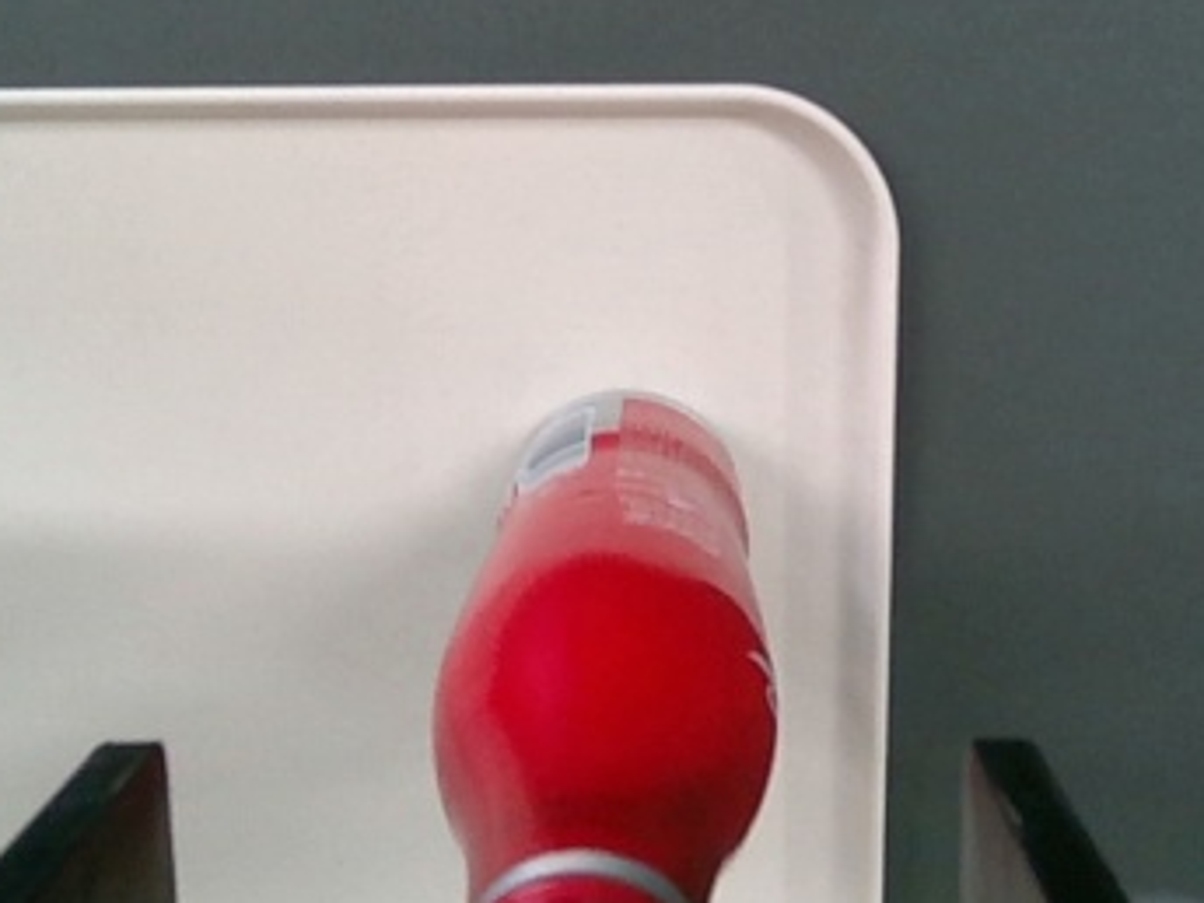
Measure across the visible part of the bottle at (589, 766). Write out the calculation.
Physical span ≈ 4.5 cm
Endpoints: (438, 765), (767, 768)
Span in the image = √((767 - 438)² + (768 - 765)²) = 329 px
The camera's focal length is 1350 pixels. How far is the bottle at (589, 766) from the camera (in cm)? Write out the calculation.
Depth = focal length × physical span / span in the image = 1350 × 4.5 / 329 = 18.5 cm
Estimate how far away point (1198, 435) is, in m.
0.31
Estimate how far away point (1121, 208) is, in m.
0.30
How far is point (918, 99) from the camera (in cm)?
29.7
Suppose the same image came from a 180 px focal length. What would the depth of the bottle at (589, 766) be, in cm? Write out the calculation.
Depth = focal length × physical span / span in the image = 180 × 4.5 / 329 = 2.5 cm
